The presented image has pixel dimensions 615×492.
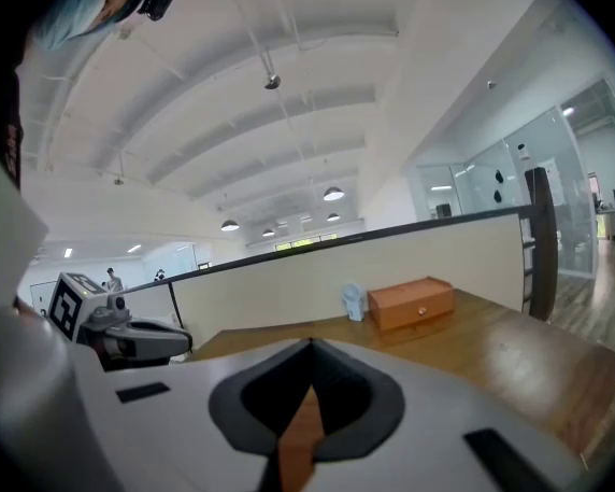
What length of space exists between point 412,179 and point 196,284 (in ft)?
12.722

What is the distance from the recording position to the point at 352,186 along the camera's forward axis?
5387 millimetres

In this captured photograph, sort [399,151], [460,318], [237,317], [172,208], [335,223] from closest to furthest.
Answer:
[460,318], [237,317], [399,151], [172,208], [335,223]

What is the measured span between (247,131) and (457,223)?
377.3 cm

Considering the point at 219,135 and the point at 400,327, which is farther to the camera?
the point at 219,135

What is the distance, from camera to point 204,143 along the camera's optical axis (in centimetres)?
289.2

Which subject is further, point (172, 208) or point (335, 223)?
point (335, 223)

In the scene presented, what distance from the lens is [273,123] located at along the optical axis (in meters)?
2.890

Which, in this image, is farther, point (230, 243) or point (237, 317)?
point (230, 243)

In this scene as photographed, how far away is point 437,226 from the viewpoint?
51.0cm

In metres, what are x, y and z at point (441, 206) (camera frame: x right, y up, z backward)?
(1.827, 0.581, -1.821)

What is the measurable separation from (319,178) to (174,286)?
4.859 m

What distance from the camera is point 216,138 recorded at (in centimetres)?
288.5

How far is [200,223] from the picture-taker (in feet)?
15.205

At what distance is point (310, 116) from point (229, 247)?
4.758 meters

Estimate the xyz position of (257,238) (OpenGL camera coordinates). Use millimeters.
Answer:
(-1878, 293, -5991)

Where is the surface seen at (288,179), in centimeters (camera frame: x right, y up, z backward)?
(-56.4, 198.5, -467.7)

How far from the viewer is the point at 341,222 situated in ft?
18.690

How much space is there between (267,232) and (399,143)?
4.821 metres

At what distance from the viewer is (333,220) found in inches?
226.78

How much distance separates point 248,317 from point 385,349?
519 mm

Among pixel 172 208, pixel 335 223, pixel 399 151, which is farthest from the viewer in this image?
pixel 335 223

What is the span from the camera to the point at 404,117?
1946mm
